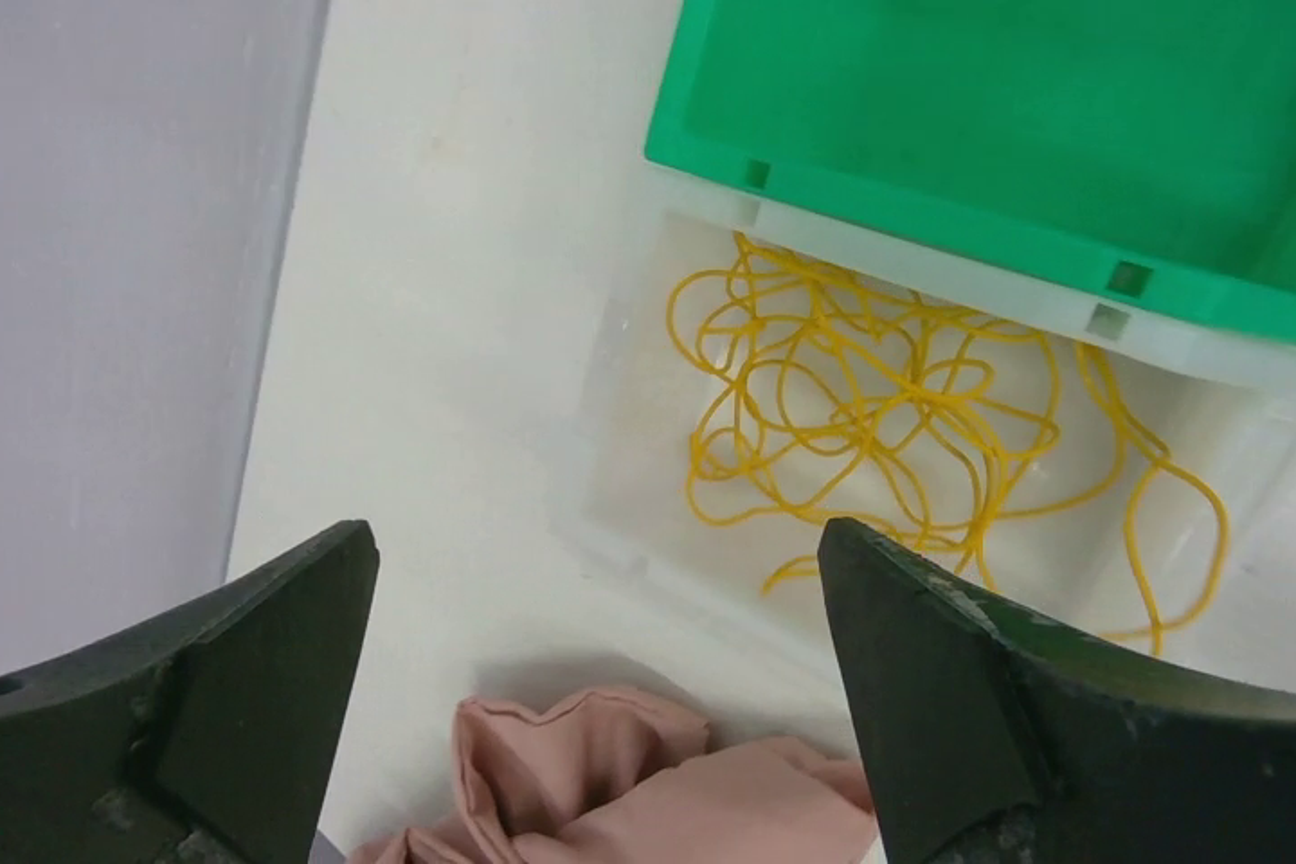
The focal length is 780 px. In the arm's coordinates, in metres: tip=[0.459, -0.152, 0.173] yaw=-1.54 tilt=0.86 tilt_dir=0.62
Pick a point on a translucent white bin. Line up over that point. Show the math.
Translucent white bin: pixel (1237, 396)
Spot straight below the gripper: (841, 411)
Error right in the picture ≈ 0.107 m
Error up in the picture ≈ 0.018 m
Picture right, in the arm's axes = (cos(yaw), sin(yaw)) = (cos(-1.54), sin(-1.54)) = (0.031, -1.000)
Picture up, in the arm's axes = (-sin(yaw), cos(yaw)) = (1.000, 0.031)
Move = error right · picture right + error up · picture up = 0.107 · (0.031, -1.000) + 0.018 · (1.000, 0.031) = (0.021, -0.106) m
Goal = tip + move = (0.459, -0.152) + (0.021, -0.106) = (0.480, -0.258) m
Length of the move = √(0.021² + (-0.106)²) = 0.108 m
Lined up before moving (within 0.02 m)? 0.108 ≥ 0.02, so no
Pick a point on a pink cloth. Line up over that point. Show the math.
Pink cloth: pixel (591, 783)
Spot straight below the gripper: (841, 411)
Error right in the picture ≈ -0.104 m
Error up in the picture ≈ -0.183 m
Picture right, in the arm's axes = (cos(yaw), sin(yaw)) = (cos(-1.54), sin(-1.54)) = (0.031, -1.000)
Picture up, in the arm's axes = (-sin(yaw), cos(yaw)) = (1.000, 0.031)
Move = error right · picture right + error up · picture up = -0.104 · (0.031, -1.000) + (-0.183) · (1.000, 0.031) = (-0.186, 0.098) m
Goal = tip + move = (0.459, -0.152) + (-0.186, 0.098) = (0.273, -0.054) m
Length of the move = √((-0.186)² + 0.098²) = 0.210 m
Lined up before moving (within 0.02 m)? 0.210 ≥ 0.02, so no
